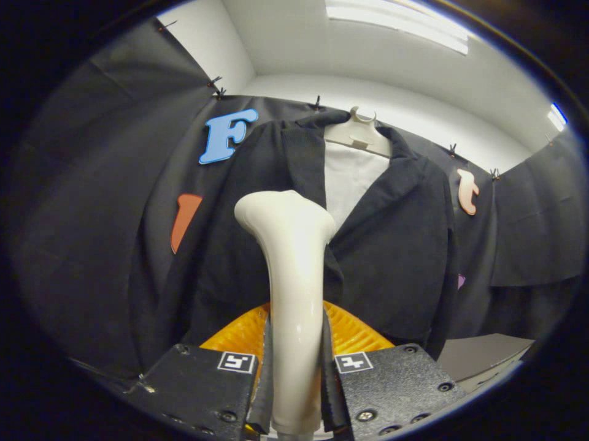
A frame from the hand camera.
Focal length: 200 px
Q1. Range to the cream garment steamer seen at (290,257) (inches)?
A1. 4.8 inches

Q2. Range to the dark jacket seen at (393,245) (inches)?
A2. 9.1 inches

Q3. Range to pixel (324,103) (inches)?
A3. 47.0 inches

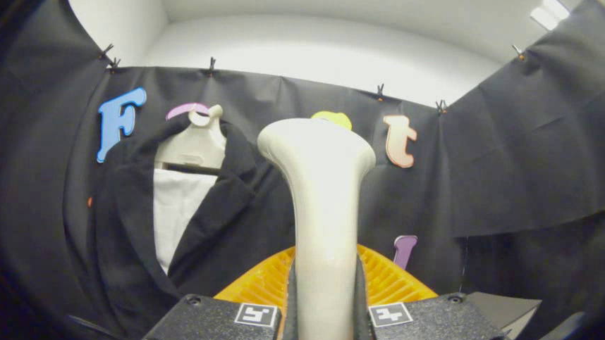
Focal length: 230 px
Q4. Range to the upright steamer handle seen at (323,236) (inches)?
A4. 4.2 inches

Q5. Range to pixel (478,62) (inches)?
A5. 51.7 inches

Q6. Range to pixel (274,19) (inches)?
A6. 55.6 inches

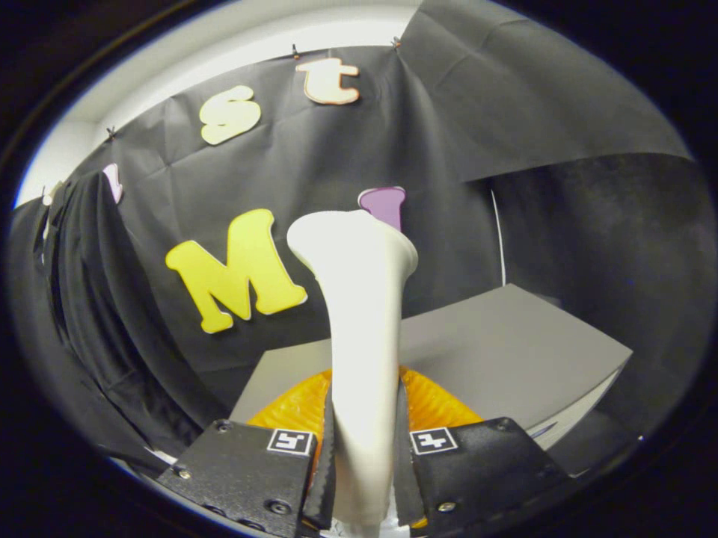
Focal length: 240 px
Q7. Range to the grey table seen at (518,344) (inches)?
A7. 10.4 inches

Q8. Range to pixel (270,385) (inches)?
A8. 12.7 inches

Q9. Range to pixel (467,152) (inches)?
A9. 21.1 inches

